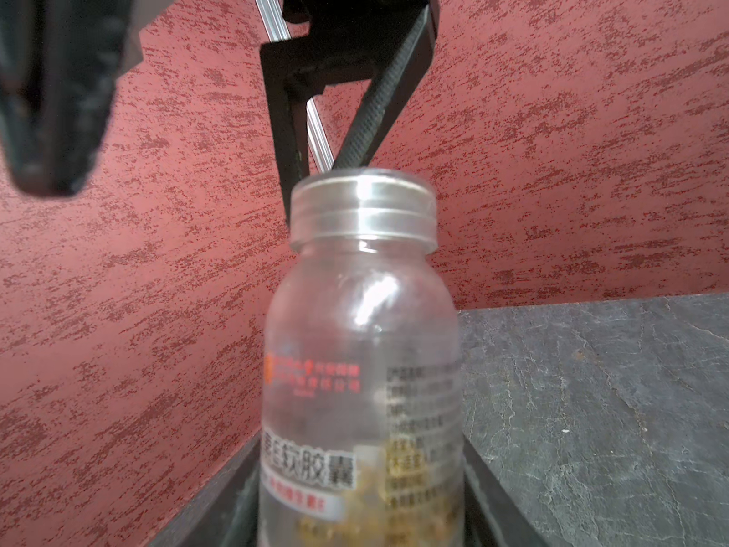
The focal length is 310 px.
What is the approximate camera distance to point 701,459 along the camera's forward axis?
25.9 cm

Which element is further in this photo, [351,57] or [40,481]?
[40,481]

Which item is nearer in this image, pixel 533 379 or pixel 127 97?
pixel 533 379

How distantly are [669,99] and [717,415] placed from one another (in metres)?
0.388

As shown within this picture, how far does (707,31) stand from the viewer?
39.2cm

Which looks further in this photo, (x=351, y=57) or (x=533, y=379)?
(x=533, y=379)

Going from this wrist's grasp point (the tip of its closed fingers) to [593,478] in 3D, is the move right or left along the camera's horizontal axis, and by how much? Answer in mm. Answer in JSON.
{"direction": "right", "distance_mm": 204}

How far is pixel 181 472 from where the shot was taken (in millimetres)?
448

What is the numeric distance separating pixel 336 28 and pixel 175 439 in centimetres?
52.9

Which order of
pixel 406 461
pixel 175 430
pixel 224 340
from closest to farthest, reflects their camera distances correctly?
1. pixel 406 461
2. pixel 175 430
3. pixel 224 340

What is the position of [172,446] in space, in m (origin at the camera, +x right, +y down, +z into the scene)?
(-0.279, 0.234, 0.442)

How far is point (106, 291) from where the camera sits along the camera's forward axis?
402 mm

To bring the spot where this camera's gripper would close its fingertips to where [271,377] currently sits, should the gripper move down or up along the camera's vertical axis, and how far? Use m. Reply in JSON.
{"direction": "up", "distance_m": 0.029}

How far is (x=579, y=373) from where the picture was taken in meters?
0.386

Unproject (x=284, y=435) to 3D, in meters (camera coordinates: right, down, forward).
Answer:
(-0.016, 0.030, 0.062)

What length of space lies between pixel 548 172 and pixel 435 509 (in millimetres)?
600

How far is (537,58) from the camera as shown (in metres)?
0.487

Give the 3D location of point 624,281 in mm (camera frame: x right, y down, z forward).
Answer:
(447, 14, 536)

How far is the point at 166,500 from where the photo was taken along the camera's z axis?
430mm

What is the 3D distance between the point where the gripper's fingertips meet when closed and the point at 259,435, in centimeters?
49.3

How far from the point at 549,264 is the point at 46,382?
0.768 m

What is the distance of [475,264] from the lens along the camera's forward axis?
0.666 metres

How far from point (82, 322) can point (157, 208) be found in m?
0.175

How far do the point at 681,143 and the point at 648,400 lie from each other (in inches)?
13.83

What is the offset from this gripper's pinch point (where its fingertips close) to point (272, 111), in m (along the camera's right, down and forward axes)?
(-0.033, -0.108, 0.022)

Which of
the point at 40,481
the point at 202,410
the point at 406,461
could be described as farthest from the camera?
the point at 202,410

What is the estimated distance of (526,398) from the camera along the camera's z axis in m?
0.380
